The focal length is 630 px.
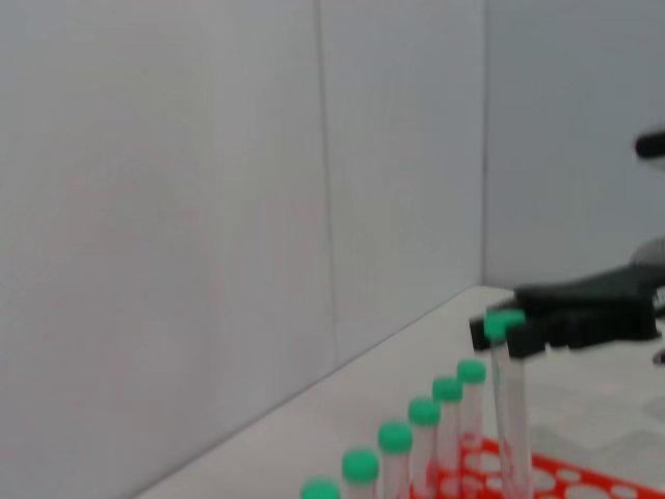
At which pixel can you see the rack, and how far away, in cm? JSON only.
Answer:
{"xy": [592, 476], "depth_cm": 43.5}

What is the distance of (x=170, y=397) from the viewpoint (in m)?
0.530

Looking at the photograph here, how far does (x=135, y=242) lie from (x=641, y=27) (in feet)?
2.192

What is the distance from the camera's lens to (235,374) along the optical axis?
587mm

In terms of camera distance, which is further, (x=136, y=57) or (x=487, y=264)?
(x=487, y=264)

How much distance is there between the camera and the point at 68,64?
41.2cm

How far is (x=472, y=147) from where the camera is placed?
897mm

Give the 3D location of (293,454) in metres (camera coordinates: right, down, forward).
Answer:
(-0.028, 0.180, 0.565)

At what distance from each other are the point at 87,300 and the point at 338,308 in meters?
0.308

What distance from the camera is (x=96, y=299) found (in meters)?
0.457

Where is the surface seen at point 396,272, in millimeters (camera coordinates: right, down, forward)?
(88, 26, 787)

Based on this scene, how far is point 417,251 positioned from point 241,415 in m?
0.331

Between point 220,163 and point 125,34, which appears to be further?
point 220,163

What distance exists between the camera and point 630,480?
515 millimetres

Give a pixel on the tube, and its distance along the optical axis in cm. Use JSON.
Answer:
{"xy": [511, 406], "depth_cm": 37.6}

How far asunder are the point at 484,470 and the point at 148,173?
1.084ft

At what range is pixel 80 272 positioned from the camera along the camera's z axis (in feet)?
1.458

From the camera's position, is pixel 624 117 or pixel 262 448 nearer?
pixel 262 448

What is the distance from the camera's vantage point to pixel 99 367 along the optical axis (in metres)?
0.470
